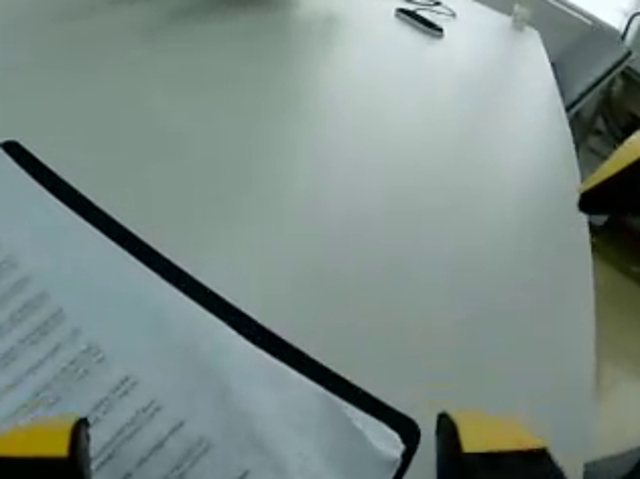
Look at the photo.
depth of the printed page at pixel x=15, y=348
Report lengths in millimetres. Answer in a sentence.
Answer:
I'd estimate 143 mm.
Can you see whether the point at x=502, y=372 or the point at x=350, y=177 is farther from the camera? Tell me briefly.
Answer:
The point at x=350, y=177.
What depth would a depth sensor at the camera report for the point at x=277, y=7? Report lengths in millimetres. Answer in a sentence.
Answer:
The point at x=277, y=7 sits about 610 mm away.
Quick one: depth of the point at x=504, y=13? Report lengths in millimetres. Tell me briefly.
Answer:
1777 mm.
Depth check: which is nearer the camera, the point at x=126, y=435 or the point at x=378, y=248? Tell me briefly.
Answer:
the point at x=126, y=435
